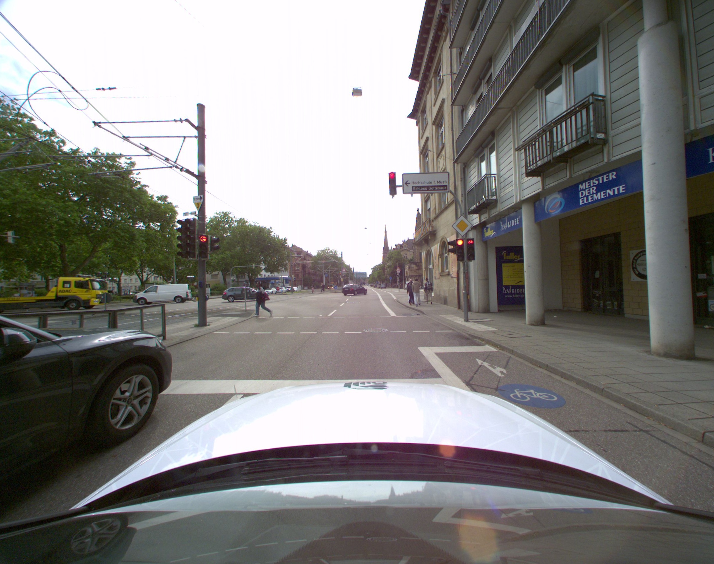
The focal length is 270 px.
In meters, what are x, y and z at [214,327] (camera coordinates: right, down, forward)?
(-4.94, 1.57, 8.95)

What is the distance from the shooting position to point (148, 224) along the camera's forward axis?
1596 inches

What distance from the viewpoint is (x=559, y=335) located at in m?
6.61

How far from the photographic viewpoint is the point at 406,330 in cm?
826

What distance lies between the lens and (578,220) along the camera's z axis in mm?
11050

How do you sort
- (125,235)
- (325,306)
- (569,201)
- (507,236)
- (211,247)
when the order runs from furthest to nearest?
(125,235) → (325,306) → (507,236) → (211,247) → (569,201)

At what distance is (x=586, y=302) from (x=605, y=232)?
294cm

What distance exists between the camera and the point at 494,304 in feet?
40.0

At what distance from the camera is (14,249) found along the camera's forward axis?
30.3m

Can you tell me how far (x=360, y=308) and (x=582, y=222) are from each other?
11.4 meters

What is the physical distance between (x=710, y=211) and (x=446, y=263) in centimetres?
1046

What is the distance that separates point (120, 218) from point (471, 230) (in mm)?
35310

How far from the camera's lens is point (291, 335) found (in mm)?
7762

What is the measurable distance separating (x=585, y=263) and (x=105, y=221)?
40.1 meters

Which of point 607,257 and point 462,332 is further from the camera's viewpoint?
point 607,257

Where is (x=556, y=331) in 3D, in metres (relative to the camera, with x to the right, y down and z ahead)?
(5.21, 1.34, 7.18)

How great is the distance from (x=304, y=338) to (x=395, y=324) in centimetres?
353

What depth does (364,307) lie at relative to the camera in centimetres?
1739

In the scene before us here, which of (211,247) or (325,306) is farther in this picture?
(325,306)

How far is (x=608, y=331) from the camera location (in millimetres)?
6906

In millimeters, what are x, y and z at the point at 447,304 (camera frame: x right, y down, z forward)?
(4994, 1369, 15652)

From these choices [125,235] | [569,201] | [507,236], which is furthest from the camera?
[125,235]

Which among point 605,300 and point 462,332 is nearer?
point 462,332
